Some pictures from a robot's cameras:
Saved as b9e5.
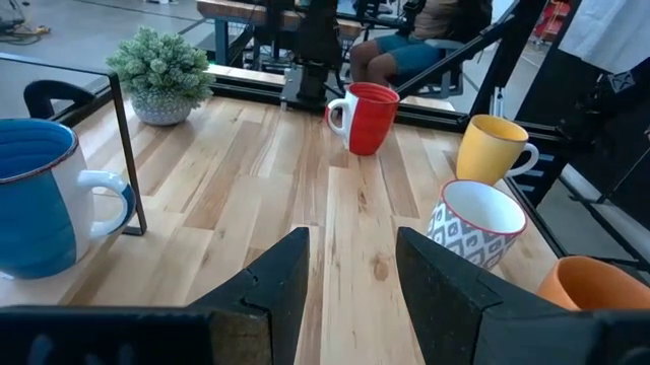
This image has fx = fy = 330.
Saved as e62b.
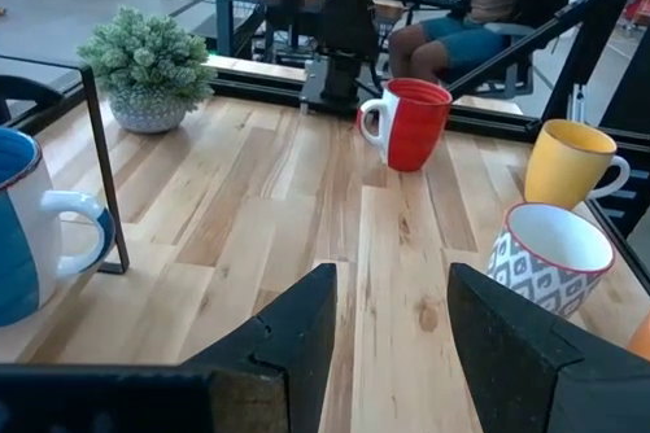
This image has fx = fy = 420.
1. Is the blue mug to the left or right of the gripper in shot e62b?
left
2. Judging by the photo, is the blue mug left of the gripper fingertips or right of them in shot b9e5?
left
